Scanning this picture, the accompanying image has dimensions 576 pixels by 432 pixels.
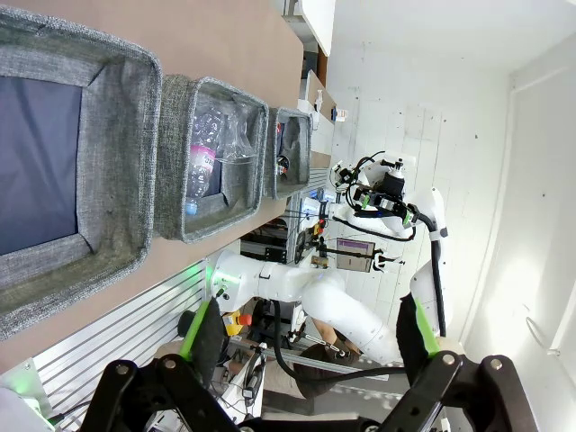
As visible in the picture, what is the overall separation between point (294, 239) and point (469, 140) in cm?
243.1

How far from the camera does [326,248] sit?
263.6 centimetres

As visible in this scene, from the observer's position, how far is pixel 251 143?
2.077 feet

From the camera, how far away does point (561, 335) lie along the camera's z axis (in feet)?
5.176

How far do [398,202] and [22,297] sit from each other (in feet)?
2.364

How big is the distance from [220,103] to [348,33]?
320.6cm

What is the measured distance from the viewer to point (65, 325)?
30.2 cm

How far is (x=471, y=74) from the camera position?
3037 millimetres

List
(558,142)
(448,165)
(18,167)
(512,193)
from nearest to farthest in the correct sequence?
(18,167), (558,142), (512,193), (448,165)

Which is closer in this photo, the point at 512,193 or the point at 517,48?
the point at 517,48

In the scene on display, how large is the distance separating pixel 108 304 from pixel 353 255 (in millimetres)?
2535

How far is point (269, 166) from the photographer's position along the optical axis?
0.727 meters

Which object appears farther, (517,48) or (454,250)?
(454,250)

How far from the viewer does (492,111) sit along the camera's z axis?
3.038 m

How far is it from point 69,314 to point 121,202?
0.490 feet

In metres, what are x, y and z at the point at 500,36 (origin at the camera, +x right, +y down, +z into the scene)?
(1.895, -1.662, 2.166)

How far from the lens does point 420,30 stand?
261.3cm

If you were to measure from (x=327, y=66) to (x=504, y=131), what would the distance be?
2.171 m

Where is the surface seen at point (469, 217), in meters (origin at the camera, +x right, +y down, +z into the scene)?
(1.988, -0.039, 3.268)

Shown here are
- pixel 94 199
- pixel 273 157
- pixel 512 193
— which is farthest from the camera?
pixel 512 193

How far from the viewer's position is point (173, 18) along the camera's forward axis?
39.0 cm

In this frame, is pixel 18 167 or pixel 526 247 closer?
pixel 18 167

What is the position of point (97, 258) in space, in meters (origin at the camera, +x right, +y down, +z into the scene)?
(-0.215, 0.042, 0.320)
